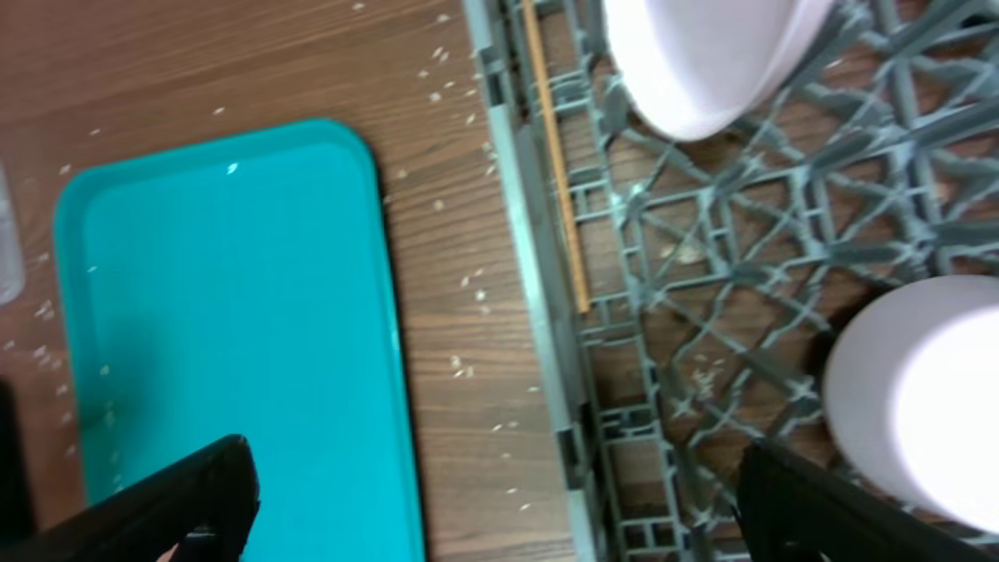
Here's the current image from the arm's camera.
Give the depth of the dish rack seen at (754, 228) relative to the camera. Use millimeters. Number only.

302

Give the depth of the teal tray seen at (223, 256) relative to the camera. Use millimeters. Number only.

403

Give the depth of the thin wooden stick relative to the camera. Use millimeters. Number only.

317

